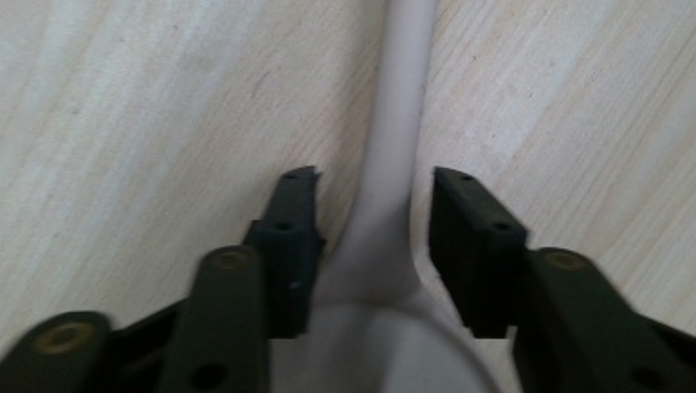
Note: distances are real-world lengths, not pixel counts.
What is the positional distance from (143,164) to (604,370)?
109 millimetres

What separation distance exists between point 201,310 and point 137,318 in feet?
0.206

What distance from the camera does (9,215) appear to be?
0.334 feet

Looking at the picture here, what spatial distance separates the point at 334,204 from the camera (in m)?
0.105

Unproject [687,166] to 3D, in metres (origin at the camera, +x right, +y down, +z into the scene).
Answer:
(0.113, -0.010, 0.129)

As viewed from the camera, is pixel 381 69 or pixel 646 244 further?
pixel 646 244

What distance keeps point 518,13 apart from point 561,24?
1.5cm

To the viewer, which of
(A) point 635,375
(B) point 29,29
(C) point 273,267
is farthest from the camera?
(B) point 29,29

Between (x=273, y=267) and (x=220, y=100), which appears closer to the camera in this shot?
(x=273, y=267)

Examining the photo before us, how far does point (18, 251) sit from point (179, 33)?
7.2 centimetres

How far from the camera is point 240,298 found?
0.203 feet

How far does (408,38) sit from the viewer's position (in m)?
0.091

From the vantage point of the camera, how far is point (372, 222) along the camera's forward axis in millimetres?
97

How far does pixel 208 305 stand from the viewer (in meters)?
0.060

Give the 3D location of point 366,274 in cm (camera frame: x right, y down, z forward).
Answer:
(0.5, 2.0, 10.0)

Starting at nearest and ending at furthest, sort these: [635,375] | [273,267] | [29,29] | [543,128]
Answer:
1. [635,375]
2. [273,267]
3. [29,29]
4. [543,128]

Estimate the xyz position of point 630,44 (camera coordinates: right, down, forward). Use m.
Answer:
(0.089, -0.048, 0.123)

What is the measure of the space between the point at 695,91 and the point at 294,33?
13.0 cm

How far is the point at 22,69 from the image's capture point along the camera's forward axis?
0.100 metres

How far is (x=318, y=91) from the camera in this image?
111 millimetres

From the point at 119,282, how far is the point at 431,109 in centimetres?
10.1

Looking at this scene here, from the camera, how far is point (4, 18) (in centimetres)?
9.9

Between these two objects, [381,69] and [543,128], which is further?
[543,128]
